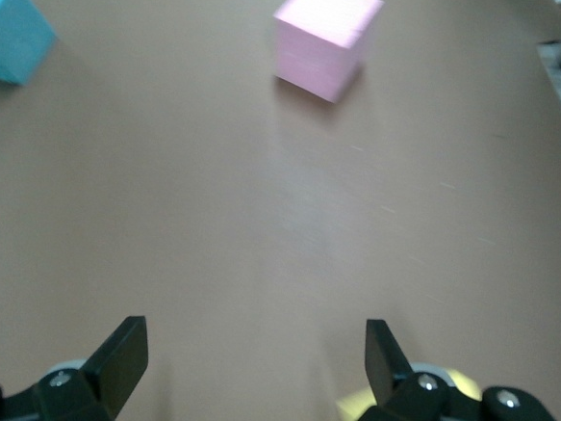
Is the block at <325, 21> to the gripper's left or to its right?
Right.

How far is it, along the gripper's heading, from the fingertips to the block at <325, 21>?
~5.2 inches.

